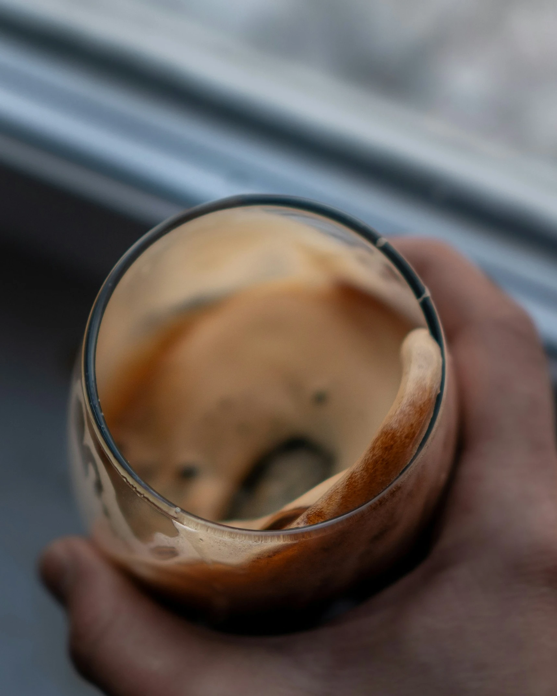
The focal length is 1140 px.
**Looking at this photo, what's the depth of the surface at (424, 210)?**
33.0 cm

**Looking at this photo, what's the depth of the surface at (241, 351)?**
28.1 cm

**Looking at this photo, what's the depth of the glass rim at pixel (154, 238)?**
24.0 cm

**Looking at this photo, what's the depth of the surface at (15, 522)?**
32.8 cm

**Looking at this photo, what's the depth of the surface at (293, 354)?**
28.0 cm

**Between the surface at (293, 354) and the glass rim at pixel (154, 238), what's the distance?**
5.5 cm

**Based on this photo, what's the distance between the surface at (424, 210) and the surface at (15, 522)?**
14.8 cm

